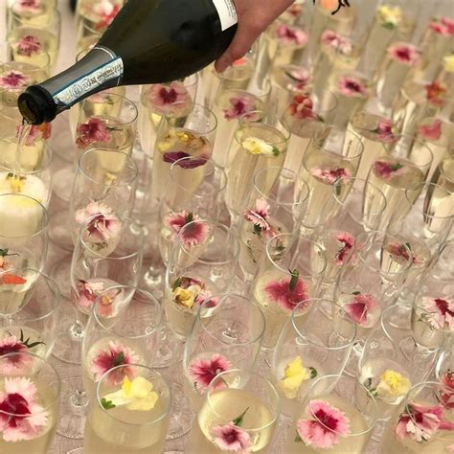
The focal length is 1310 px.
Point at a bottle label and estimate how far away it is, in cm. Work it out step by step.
Location: (89, 82)
Endpoints: (55, 102), (122, 62)
Apparent size = sqrt((122 - 55)^2 + (102 - 62)^2) = 78 px
True size ≈ 5.7 cm
Distance from the camera = focal length * true size / apparent size = 1310 * 5.7 / 78 = 95.7 cm
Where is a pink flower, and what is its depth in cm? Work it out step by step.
Location: (323, 425)
Endpoints: (298, 434), (347, 418)
Apparent size = sqrt((347 - 298)^2 + (434 - 418)^2) = 52 px
True size ≈ 3.3 cm
Distance from the camera = focal length * true size / apparent size = 1310 * 3.3 / 52 = 83.1 cm
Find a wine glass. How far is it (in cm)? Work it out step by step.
Location: (220, 342)
Endpoints: (191, 408), (247, 299)
Apparent size = sqrt((247 - 191)^2 + (408 - 299)^2) = 123 px
True size ≈ 8.4 cm
Distance from the camera = focal length * true size / apparent size = 1310 * 8.4 / 123 = 89.5 cm
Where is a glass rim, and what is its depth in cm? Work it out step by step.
Location: (134, 423)
Endpoints: (96, 384), (170, 405)
Apparent size = sqrt((170 - 96)^2 + (405 - 384)^2) = 77 px
True size ≈ 4.9 cm
Distance from the camera = focal length * true size / apparent size = 1310 * 4.9 / 77 = 83.4 cm
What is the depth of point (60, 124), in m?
1.249
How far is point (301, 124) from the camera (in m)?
1.184
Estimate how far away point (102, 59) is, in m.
0.999
